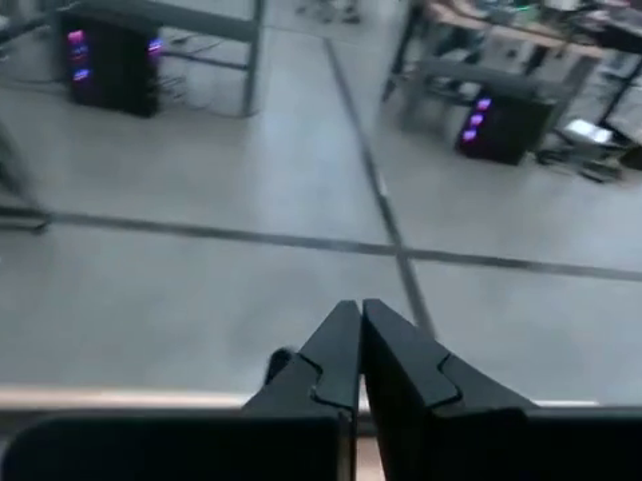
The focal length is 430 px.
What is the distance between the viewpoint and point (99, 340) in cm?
137.2

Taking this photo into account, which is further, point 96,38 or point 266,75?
point 266,75

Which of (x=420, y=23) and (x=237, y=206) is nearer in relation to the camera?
(x=237, y=206)

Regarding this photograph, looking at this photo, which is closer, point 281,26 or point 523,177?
point 523,177

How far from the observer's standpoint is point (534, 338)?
1.824m

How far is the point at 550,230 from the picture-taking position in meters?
2.610

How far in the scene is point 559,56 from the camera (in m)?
3.149

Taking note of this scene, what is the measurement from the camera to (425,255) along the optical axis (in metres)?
2.110

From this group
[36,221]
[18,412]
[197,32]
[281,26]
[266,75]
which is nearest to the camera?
[18,412]

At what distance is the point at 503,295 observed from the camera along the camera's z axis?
200.6 cm

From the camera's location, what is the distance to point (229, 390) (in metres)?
1.337

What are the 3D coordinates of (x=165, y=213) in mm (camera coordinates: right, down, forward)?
(-692, -122, 1927)

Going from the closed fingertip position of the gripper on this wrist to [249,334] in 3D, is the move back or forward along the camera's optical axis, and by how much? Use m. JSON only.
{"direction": "forward", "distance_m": 1.411}

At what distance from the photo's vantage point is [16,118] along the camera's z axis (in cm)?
224.4

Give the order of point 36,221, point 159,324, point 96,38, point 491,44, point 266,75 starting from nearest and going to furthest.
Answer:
1. point 159,324
2. point 36,221
3. point 96,38
4. point 491,44
5. point 266,75

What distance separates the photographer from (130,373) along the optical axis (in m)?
1.308

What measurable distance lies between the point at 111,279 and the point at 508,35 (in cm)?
283.5

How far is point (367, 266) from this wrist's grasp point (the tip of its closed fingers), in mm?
1853

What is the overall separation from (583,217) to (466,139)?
95.4 cm

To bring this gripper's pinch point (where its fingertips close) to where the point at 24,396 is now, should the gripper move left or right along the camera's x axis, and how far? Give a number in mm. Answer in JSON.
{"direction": "left", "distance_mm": 261}

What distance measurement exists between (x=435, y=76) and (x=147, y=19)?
6.338ft

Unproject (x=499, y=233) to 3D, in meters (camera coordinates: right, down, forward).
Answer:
(1.015, -0.042, 2.443)

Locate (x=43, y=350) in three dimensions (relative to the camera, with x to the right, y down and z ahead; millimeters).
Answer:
(-838, 333, 1302)

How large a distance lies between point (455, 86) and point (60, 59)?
8.688 ft

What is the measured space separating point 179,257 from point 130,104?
1.273 m

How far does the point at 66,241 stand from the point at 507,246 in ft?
6.946

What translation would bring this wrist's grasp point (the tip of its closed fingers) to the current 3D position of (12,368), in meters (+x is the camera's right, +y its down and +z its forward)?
(-0.898, 0.349, 1.129)
